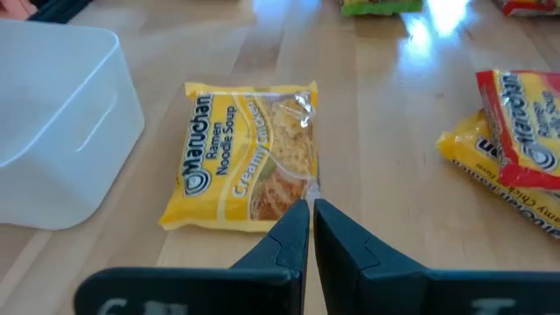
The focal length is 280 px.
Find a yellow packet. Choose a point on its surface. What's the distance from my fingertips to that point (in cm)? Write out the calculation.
Where the fingertips would meet: pixel (308, 210), depth ~ 11.0 cm
Yellow packet: pixel (249, 157), depth ~ 21.1 cm
Forward = object depth - fingertip depth = 21.1 - 11.0 = 10.1 cm
Right of the fingertips ~ -3.4 cm
Down from the fingertips ~ -2.1 cm
Distance = sqrt(forward**2 + right**2 + down**2) = sqrt(10.1**2 + (-3.4)**2 + (-2.1)**2) = 10.9 cm
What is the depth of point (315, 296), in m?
0.186
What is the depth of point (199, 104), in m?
0.245
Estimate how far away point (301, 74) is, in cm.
32.8
